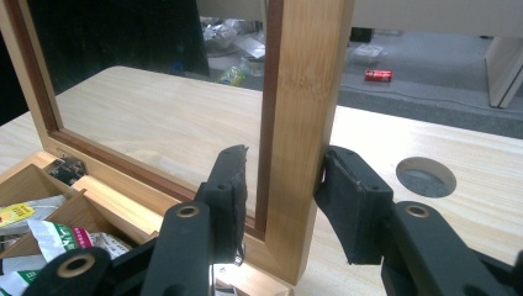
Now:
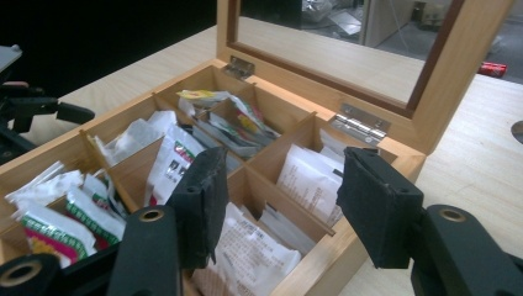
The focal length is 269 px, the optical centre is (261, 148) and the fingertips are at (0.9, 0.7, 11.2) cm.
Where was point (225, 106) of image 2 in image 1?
[30, 241]
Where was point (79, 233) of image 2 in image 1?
out of view
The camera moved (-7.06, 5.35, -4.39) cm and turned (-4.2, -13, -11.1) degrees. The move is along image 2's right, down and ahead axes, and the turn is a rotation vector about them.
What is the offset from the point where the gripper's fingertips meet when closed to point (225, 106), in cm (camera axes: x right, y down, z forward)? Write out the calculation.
In image 1: (30, 241)
Lens distortion: small
With the camera's turn undone = (30, 241) rotated by (4.2, 13, 11.1) degrees = (113, 174)
Parallax in x = 113 − 225 = -112 px
Pixels from centre = 113 − 261 = -148 px
Depth = (focal length × move right − pixels from centre × move ahead) / parallax = (269 × (-7.06) − (-148) × (-4.39)) / (-112) = (-1899.14 − 649.72) / (-112) = -2548.86 / (-112) = 22.8 cm
Right of the camera = (x − centre x) × depth / focal length = (225 − 261) × 22.8 / 269 = -3.1 cm
Down from the camera = (y − centre y) × depth / focal length = (106 − 148) × 22.8 / 269 = -3.6 cm
From the fingertips = (right, down, depth) − fingertips = (-3.1, -3.6, 22.8) − (0.9, 0.7, 11.2) = (-4.0, -4.3, 11.6) cm
Is that point where the fingertips would close? no
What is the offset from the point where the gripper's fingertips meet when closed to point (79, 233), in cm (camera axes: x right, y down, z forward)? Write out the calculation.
In image 1: out of view, so can't triangulate
Depth by eye ≈ 15.7 cm
Right of the camera ≈ -10.7 cm
Down from the camera ≈ 5.1 cm
From the fingertips = (right, down, depth) − fingertips = (-10.7, 5.1, 15.7) − (0.9, 0.7, 11.2) = (-11.6, 4.4, 4.5) cm
Is that point where the fingertips would close? no
